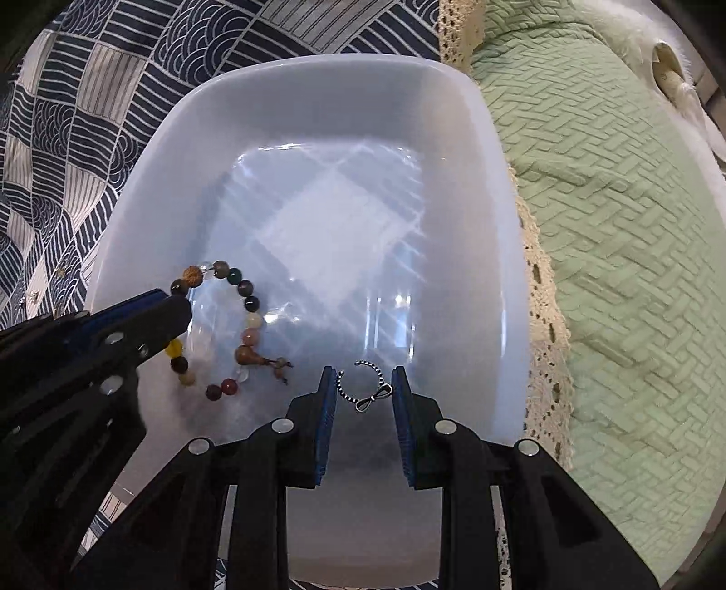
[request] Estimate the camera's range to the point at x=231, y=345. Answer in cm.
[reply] It's about 16.3 cm away.
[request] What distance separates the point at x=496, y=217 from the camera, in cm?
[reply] The depth is 9.7 cm.
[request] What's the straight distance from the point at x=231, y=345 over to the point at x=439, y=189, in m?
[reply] I'd say 0.160 m.
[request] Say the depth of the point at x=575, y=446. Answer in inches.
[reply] 3.9 in from the camera.
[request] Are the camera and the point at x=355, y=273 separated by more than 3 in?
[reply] yes
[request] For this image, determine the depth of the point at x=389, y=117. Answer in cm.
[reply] About 17.2 cm.
